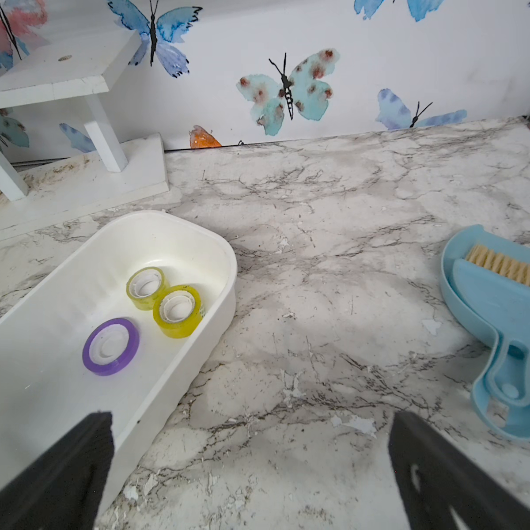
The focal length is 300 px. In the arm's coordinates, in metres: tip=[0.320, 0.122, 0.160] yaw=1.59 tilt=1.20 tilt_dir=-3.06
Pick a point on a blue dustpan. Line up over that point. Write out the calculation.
Blue dustpan: pixel (521, 422)
Going straight down, the gripper lands at: (274, 495)
Offset right in the picture ≈ 0.157 m
Offset up in the picture ≈ 0.031 m
Picture right, in the arm's axes = (cos(yaw), sin(yaw)) = (cos(1.59), sin(1.59)) = (-0.019, 1.000)
Picture up, in the arm's axes = (-sin(yaw), cos(yaw)) = (-1.000, -0.019)
Move = offset right × picture right + offset up × picture up = 0.157 × (-0.019, 1.000) + 0.031 × (-1.000, -0.019) = (-0.034, 0.156) m
Goal = tip + move = (0.320, 0.122) + (-0.034, 0.156) = (0.286, 0.278) m
Distance to move = √((-0.034)² + 0.156²) = 0.160 m
Lined up to begin with (within 0.02 m)? 0.160 ≥ 0.02, so no
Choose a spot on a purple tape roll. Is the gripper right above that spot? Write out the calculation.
Purple tape roll: pixel (104, 334)
Going straight down, the gripper lands at: (274, 495)
Offset right in the picture ≈ -0.161 m
Offset up in the picture ≈ 0.120 m
Picture right, in the arm's axes = (cos(yaw), sin(yaw)) = (cos(1.59), sin(1.59)) = (-0.019, 1.000)
Picture up, in the arm's axes = (-sin(yaw), cos(yaw)) = (-1.000, -0.019)
Move = offset right × picture right + offset up × picture up = -0.161 × (-0.019, 1.000) + 0.120 × (-1.000, -0.019) = (-0.117, -0.163) m
Goal = tip + move = (0.320, 0.122) + (-0.117, -0.163) = (0.203, -0.041) m
Distance to move = √((-0.117)² + (-0.163)²) = 0.201 m
Lined up (within 0.02 m)? 0.201 ≥ 0.02, so no
